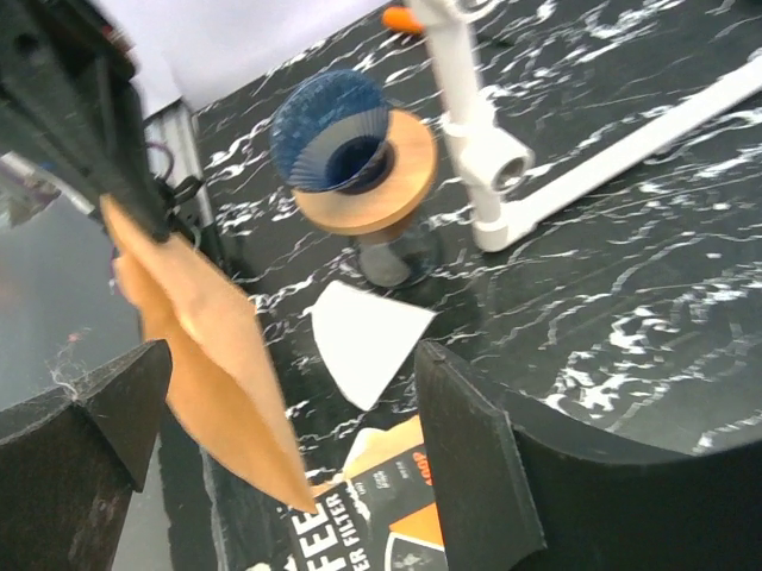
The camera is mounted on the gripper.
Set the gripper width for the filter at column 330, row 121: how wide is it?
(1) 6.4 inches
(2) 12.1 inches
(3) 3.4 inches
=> 3
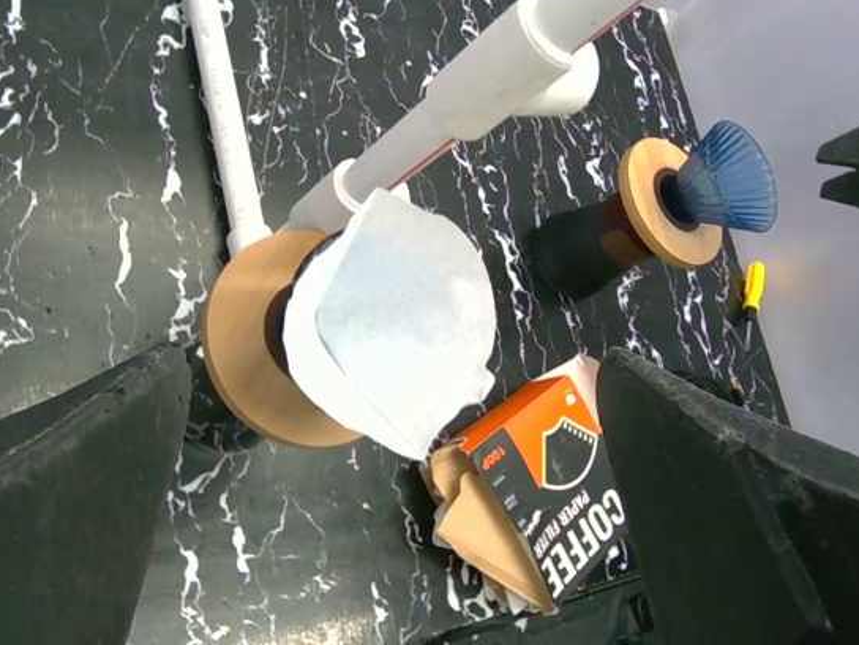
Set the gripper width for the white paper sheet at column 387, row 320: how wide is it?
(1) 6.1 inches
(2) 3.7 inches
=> 2
